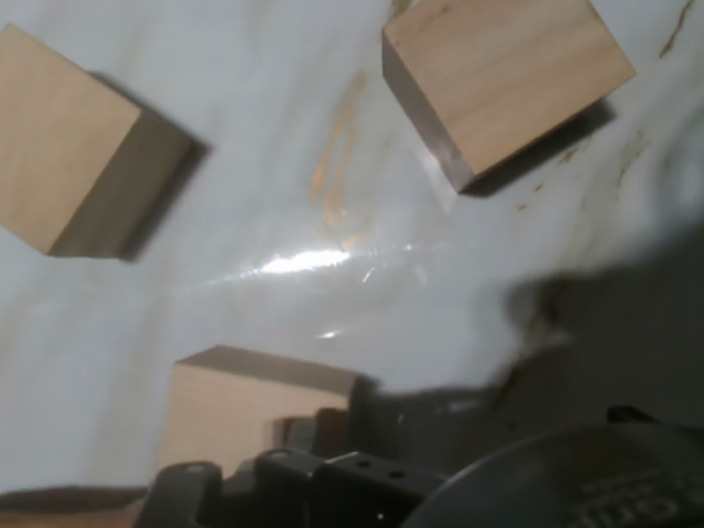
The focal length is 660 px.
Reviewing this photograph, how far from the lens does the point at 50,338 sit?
0.287 metres

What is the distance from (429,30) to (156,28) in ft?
0.431

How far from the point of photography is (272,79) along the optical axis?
0.926 ft

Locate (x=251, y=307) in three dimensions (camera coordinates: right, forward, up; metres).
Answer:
(-0.043, 0.281, -0.018)

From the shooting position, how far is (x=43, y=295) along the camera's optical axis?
0.943ft

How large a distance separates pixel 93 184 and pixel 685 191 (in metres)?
0.226

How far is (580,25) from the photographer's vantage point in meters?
0.214

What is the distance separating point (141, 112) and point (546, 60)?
135 millimetres

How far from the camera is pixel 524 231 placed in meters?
0.273

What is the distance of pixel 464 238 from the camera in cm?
27.5

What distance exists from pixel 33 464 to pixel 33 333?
0.056 meters

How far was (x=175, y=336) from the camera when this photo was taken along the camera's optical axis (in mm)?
283

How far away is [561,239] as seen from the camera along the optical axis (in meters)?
0.272

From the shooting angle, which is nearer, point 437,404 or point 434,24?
point 434,24

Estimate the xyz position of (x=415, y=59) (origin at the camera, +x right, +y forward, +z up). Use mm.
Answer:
(21, 218, 67)

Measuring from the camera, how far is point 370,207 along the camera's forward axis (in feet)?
0.913

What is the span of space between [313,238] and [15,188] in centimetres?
11.3

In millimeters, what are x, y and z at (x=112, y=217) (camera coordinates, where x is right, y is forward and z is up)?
(-92, 255, 18)

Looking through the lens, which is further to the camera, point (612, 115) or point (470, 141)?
point (612, 115)

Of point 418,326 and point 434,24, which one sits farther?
point 418,326

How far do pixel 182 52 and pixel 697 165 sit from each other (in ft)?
0.715
